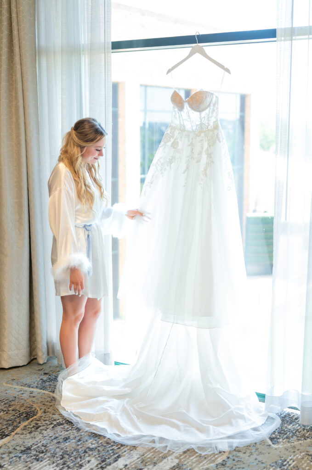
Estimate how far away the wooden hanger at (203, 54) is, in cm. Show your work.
Opposite edges: (166, 72), (230, 72)
True span ≈ 31.9 cm
Span in the image = 230 - 166 = 64 px
Focal length ≈ 470 px
Depth = focal length × true span / span in the image = 470 × 31.9 / 64 = 234.3 cm
